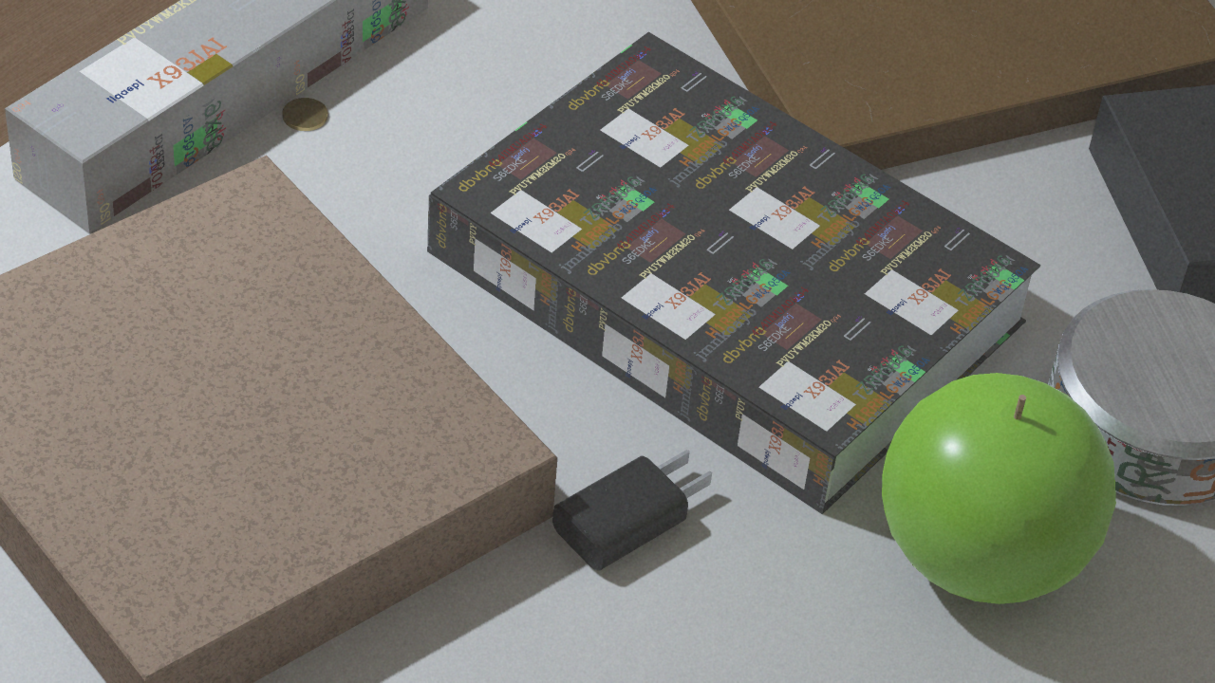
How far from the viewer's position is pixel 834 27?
1.145 m

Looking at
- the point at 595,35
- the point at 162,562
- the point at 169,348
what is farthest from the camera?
the point at 595,35

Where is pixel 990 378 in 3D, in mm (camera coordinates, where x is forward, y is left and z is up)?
(945, -134, -13)

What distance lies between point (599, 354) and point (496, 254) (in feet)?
0.182

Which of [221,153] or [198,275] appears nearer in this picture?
[198,275]

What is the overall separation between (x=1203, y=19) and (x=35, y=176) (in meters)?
0.498

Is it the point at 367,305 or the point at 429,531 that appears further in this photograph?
the point at 367,305

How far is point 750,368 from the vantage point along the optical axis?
39.01 inches

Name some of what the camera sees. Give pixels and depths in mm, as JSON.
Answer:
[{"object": "charger", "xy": [625, 509], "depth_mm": 962}]

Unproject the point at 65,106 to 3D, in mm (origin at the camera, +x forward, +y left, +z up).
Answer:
(1052, 211, 91)

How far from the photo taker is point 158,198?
1076 mm

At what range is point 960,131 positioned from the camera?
111.7cm

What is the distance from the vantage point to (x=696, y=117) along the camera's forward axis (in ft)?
3.553

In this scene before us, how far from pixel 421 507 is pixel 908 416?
0.173 metres

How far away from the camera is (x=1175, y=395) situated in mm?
992

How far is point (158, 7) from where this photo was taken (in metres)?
2.094

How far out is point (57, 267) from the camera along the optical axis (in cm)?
99.9

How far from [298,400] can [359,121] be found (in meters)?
0.189
